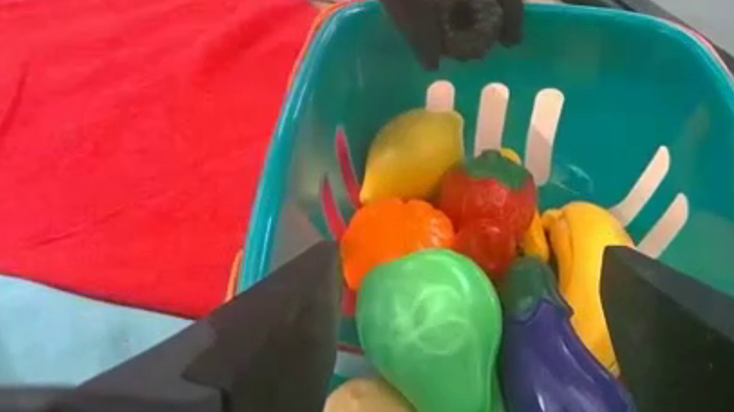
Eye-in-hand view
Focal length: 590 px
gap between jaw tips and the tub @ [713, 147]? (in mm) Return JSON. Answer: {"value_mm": 147}
